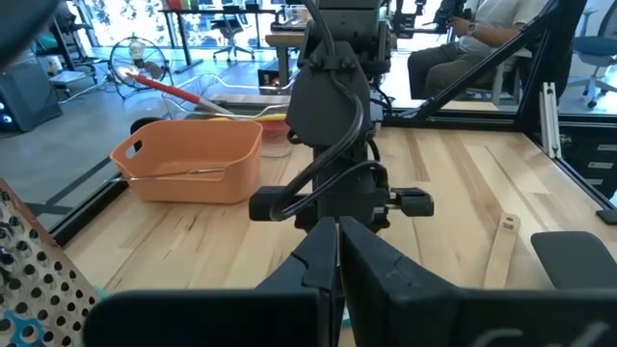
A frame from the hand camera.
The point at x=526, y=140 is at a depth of 63 cm.
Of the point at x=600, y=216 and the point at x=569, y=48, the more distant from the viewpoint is the point at x=569, y=48.
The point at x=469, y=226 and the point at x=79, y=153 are 280 cm apart.
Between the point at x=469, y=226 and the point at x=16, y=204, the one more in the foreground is the point at x=16, y=204.
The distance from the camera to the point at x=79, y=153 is 237 cm.
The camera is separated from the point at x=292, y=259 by 7 cm.
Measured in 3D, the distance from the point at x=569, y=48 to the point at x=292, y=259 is 74 cm.
